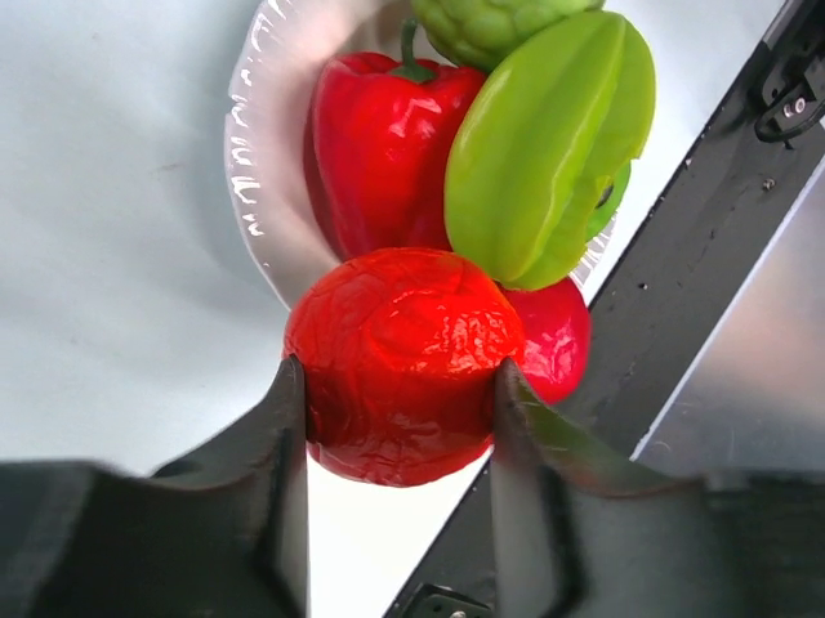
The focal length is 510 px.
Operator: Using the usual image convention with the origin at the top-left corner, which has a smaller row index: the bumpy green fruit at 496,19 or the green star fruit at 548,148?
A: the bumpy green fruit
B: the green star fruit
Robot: A
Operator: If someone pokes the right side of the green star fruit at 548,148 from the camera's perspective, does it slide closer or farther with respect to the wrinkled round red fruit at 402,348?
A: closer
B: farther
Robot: A
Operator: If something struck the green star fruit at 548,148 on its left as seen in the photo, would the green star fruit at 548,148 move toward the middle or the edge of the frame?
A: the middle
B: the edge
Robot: B
